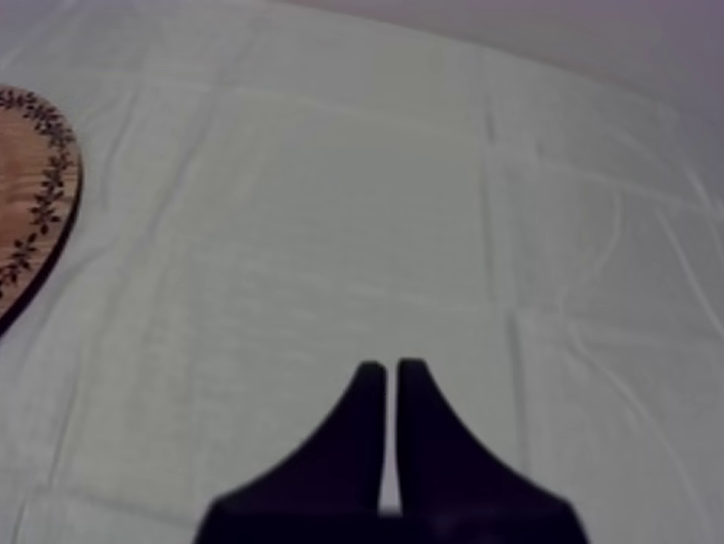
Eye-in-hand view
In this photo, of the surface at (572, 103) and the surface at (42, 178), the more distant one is the surface at (572, 103).
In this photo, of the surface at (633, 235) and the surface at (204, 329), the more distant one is the surface at (633, 235).
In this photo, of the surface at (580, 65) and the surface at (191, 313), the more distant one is the surface at (580, 65).
